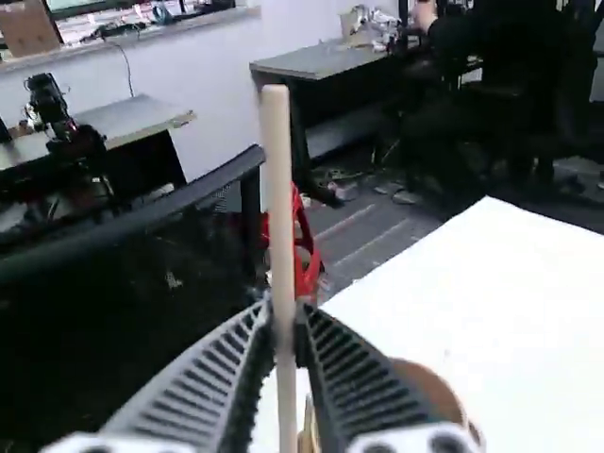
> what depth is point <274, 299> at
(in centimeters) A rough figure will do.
About 12 centimeters.
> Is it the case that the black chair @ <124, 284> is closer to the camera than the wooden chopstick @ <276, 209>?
No.
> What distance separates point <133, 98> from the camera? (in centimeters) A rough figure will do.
About 201 centimeters.
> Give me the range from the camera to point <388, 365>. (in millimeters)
About 95 millimeters.
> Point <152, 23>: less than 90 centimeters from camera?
No.
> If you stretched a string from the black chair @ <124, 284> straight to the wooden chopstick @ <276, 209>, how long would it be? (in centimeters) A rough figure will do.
About 44 centimeters.
